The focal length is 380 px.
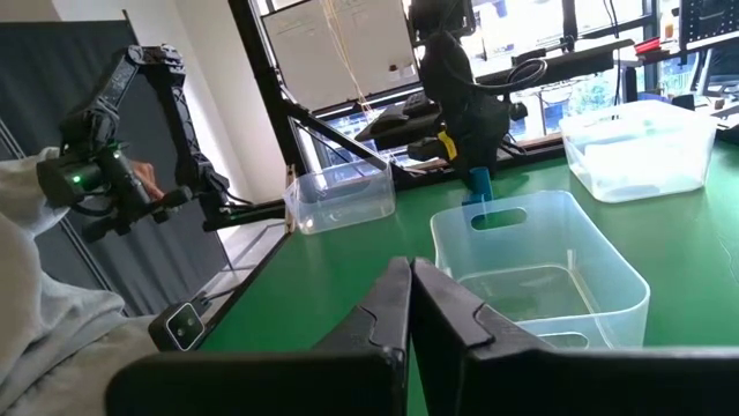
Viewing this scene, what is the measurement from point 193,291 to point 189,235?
0.380 meters

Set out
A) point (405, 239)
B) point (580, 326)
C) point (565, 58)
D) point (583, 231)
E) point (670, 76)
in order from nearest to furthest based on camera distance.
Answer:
point (580, 326)
point (583, 231)
point (405, 239)
point (565, 58)
point (670, 76)

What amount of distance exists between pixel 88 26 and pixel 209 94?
117.3 centimetres

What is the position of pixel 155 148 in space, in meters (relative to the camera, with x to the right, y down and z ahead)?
(-1.396, -0.387, 2.348)

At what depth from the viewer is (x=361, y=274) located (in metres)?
0.497

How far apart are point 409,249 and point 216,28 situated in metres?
3.278

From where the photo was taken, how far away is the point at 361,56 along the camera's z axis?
305.4 centimetres

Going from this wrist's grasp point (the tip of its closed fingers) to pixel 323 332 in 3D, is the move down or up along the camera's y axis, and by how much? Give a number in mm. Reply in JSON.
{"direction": "down", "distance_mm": 112}

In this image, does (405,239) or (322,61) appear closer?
(405,239)

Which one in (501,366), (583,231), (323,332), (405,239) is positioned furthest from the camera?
(405,239)

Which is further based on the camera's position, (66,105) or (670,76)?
(670,76)

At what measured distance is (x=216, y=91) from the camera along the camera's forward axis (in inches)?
129.04

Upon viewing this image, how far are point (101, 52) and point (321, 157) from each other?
2.152 m

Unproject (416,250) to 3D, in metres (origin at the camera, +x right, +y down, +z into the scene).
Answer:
(0.053, 0.055, 0.519)

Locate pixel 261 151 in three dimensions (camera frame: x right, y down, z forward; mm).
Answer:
(-1058, -530, 3426)

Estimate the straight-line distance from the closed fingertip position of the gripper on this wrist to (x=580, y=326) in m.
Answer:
0.153

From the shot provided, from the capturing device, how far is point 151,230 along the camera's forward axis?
7.467 feet

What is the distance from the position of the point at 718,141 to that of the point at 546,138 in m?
0.263

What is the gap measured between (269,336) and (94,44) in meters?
2.514

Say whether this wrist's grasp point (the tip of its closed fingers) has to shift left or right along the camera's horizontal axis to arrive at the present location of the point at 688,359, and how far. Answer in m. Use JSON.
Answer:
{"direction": "right", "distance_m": 0.019}

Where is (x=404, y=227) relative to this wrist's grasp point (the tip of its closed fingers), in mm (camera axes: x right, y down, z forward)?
(32, 8, 492)

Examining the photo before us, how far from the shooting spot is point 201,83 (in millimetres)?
3144

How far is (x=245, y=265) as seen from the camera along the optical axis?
285.5 cm

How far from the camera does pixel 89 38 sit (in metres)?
2.102

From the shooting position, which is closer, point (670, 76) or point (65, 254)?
point (65, 254)

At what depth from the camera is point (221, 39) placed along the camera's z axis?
3.105 meters

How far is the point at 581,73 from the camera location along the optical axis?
38.57 inches
